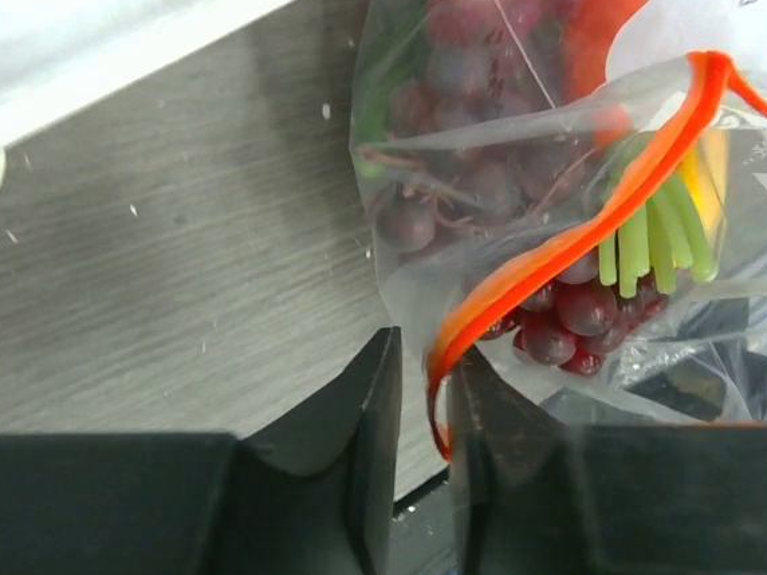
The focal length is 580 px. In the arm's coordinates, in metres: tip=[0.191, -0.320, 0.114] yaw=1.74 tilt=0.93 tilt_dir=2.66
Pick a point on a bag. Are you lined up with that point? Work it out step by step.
Bag: pixel (680, 223)
Spot straight below the gripper: (260, 281)
Gap right in the picture ≈ 0.093 m
Gap up in the picture ≈ 0.026 m
Picture right, in the arm's axes = (cos(yaw), sin(yaw)) = (cos(1.74), sin(1.74)) = (-0.168, 0.986)
Picture up, in the arm's axes = (-sin(yaw), cos(yaw)) = (-0.986, -0.168)
Move = gap right × picture right + gap up × picture up = 0.093 × (-0.168, 0.986) + 0.026 × (-0.986, -0.168) = (-0.041, 0.087) m
Target = tip + move = (0.191, -0.320) + (-0.041, 0.087) = (0.150, -0.233) m
Length of the move = √((-0.041)² + 0.087²) = 0.096 m
Lined up (within 0.02 m)? 0.096 ≥ 0.02, so no
